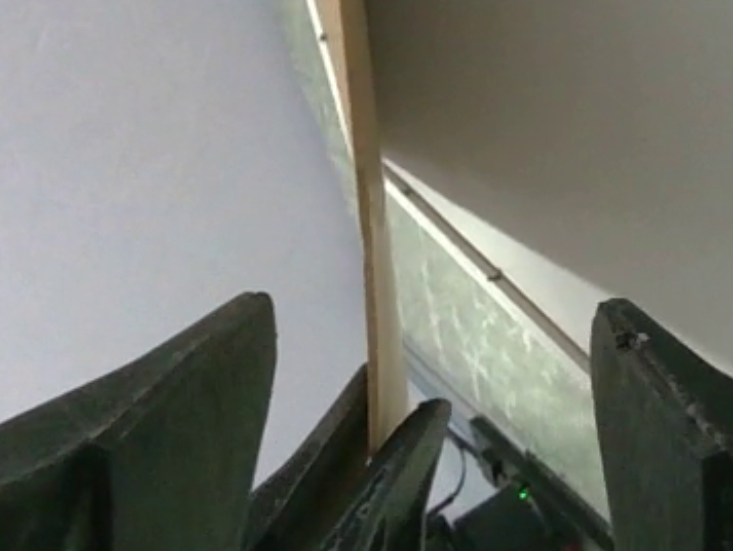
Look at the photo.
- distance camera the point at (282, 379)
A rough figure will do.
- 0.86 meters
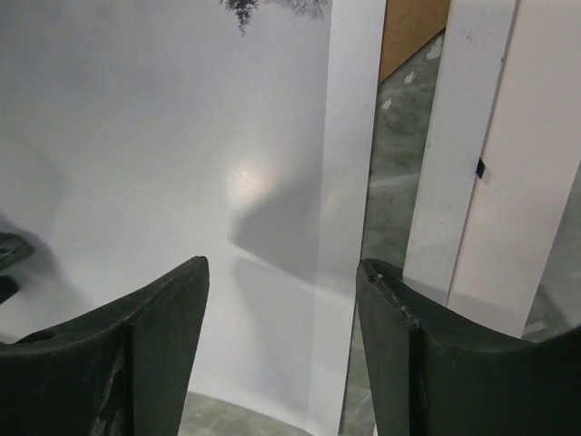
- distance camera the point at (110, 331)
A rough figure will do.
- 0.08 meters
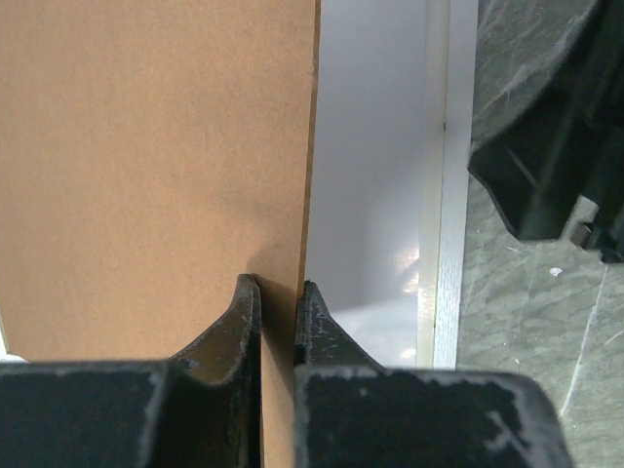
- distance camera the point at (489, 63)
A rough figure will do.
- 0.25 meters
